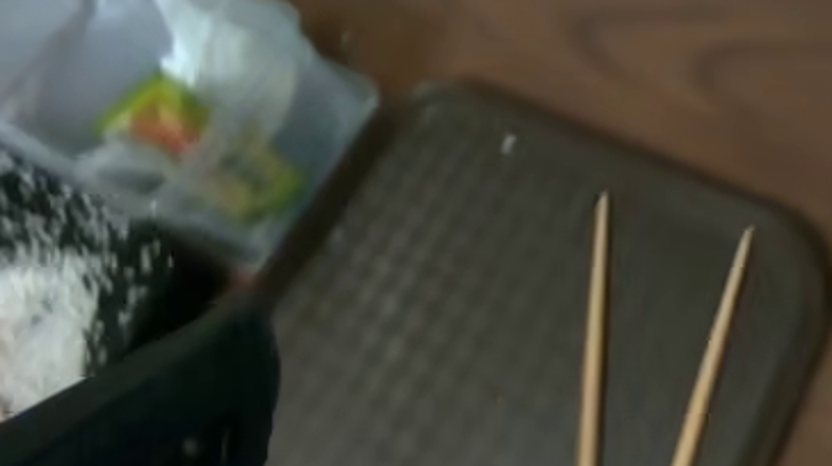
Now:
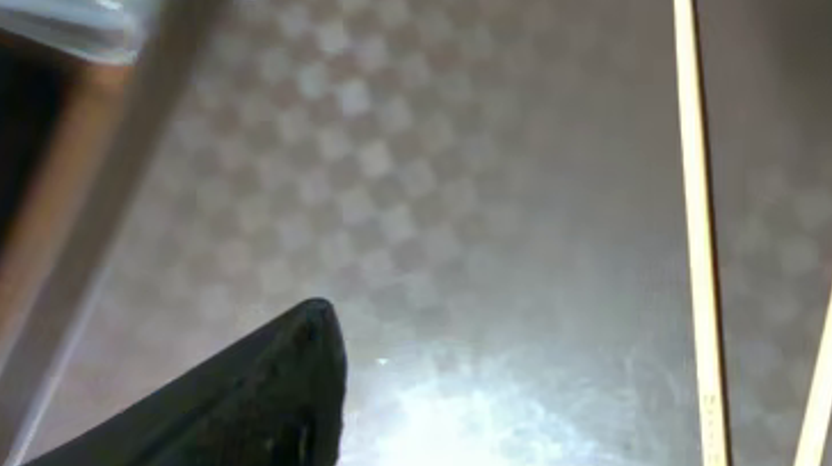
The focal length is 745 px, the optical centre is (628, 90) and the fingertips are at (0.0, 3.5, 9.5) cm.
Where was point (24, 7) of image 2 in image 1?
[212, 232]
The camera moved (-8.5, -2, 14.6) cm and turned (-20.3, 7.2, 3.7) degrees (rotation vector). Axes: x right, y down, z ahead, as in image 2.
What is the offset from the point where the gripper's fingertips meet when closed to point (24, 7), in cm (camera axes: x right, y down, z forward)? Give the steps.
In image 1: (212, 232)
Lens distortion: small
With the camera's turn undone = (212, 232) rotated by (20.3, -7.2, -3.7) degrees = (87, -2)
Shift in x = 87 - 24 = 63 px
Pixels from centre = 87 - 628 = -541 px
Depth = (focal length * move right - pixels from centre * move ahead) / shift = (745 * (-8.5) - (-541) * 14.6) / 63 = (-6332.5 - (-7898.6)) / 63 = 1566.1 / 63 = 24.9 cm
Right of the camera: about -20.5 cm
Down from the camera: about -2.8 cm
From the fingertips = (right, down, depth) - fingertips = (-20.5, -2.8, 24.9) - (0.0, 3.5, 9.5) = (-20.5, -6.3, 15.4) cm
Between the fingers? no
